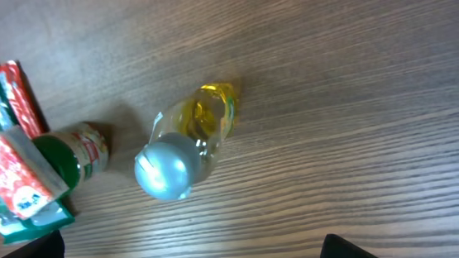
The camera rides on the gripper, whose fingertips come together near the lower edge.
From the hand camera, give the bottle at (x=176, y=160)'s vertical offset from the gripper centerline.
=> Up: 1.3 cm
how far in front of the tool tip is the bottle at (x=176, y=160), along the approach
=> 4.2 cm
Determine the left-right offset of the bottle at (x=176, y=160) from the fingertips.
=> Left: 0.7 cm
